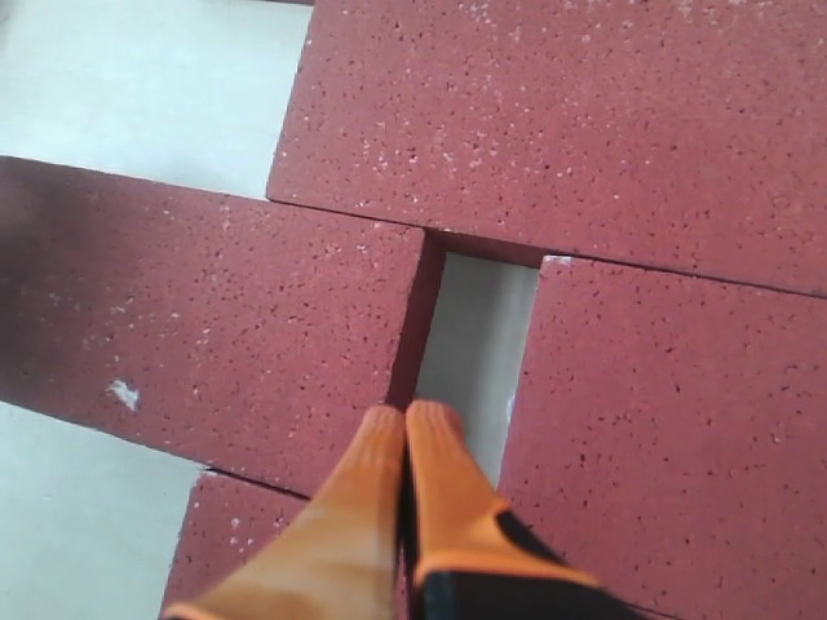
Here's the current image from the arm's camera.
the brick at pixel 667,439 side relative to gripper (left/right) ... right
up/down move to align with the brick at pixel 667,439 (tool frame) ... down 2.5 in
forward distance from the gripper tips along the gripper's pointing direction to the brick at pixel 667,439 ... 3.7 in
